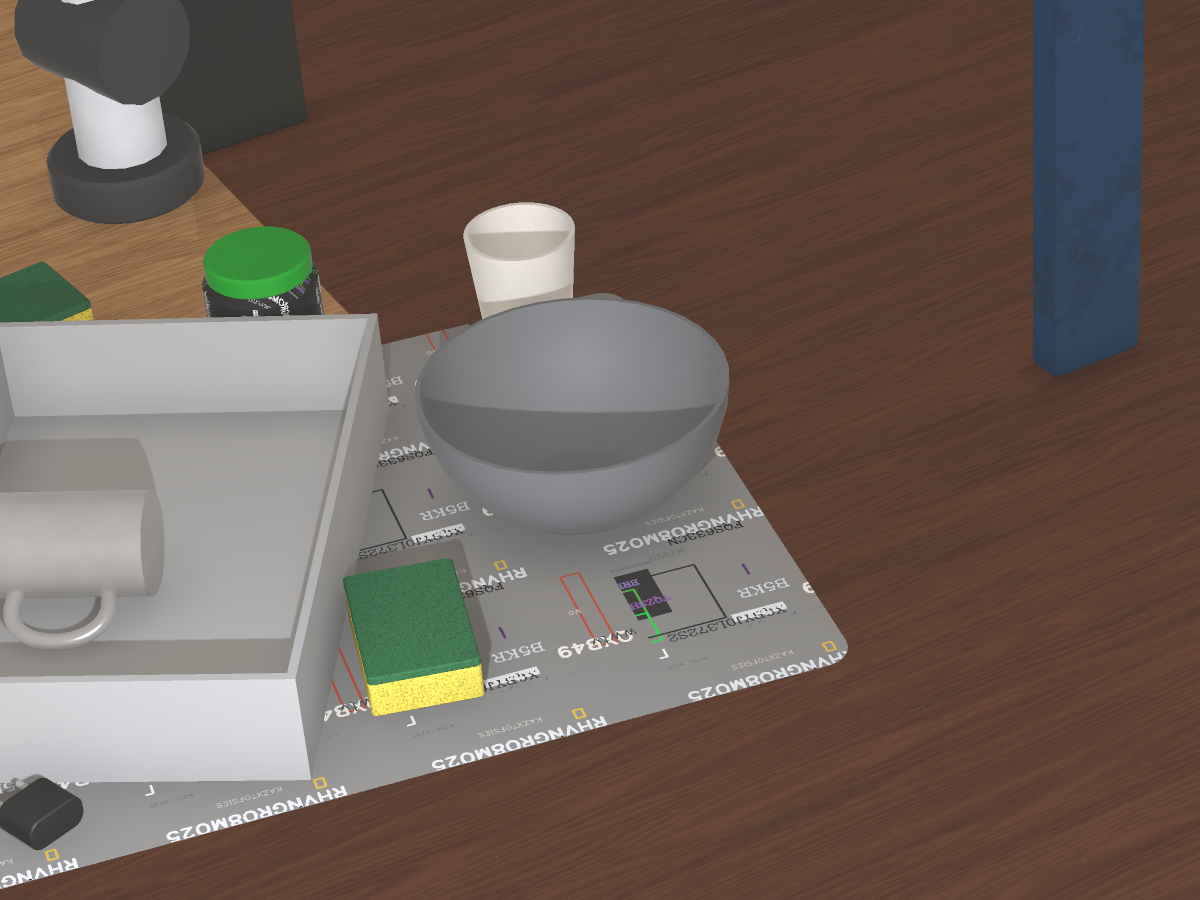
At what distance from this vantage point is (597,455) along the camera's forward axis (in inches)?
87.69

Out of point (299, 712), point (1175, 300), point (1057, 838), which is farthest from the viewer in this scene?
point (1175, 300)

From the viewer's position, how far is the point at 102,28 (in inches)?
95.61

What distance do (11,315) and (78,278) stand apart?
115 millimetres

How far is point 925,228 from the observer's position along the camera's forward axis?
4.022m

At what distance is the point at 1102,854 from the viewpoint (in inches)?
122.80

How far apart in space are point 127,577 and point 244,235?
0.307 m

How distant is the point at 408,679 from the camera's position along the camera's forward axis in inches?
79.53

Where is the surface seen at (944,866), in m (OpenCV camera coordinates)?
(0.313, 0.378, 3.121)

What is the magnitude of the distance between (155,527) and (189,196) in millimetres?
469

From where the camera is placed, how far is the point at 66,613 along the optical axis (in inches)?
83.91

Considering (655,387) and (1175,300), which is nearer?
(655,387)

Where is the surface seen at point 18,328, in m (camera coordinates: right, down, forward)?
(-0.385, -0.080, 2.274)

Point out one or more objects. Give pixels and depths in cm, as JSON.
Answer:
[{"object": "charger", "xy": [40, 813], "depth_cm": 194.9}, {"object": "bowl", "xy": [574, 411], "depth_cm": 224.6}]

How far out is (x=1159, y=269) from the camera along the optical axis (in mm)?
3913

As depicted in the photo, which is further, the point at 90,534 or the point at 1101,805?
the point at 1101,805

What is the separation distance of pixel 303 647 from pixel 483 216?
1.383 ft

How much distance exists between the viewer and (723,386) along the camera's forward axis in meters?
2.138
